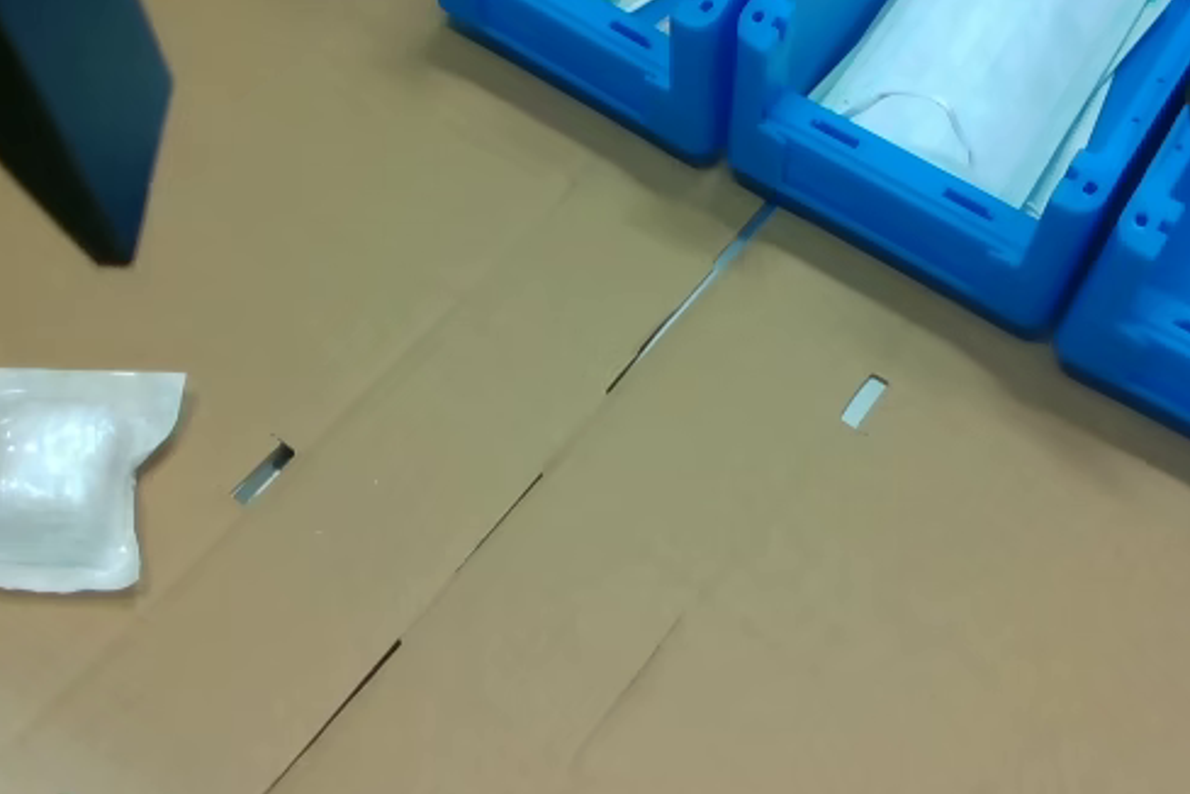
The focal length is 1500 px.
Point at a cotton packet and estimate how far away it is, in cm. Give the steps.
Location: (66, 437)
Opposite edges: (34, 591), (87, 370)
Size in the image = sqrt((87 - 34)^2 + (591 - 370)^2) = 227 px
Real size ≈ 8.0 cm
Depth = focal length * real size / size in the image = 1500 * 8.0 / 227 = 52.9 cm
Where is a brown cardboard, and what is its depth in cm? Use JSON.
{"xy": [407, 259], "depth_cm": 61.6}
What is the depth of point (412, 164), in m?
0.65
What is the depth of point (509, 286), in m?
0.61
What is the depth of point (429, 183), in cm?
64.2
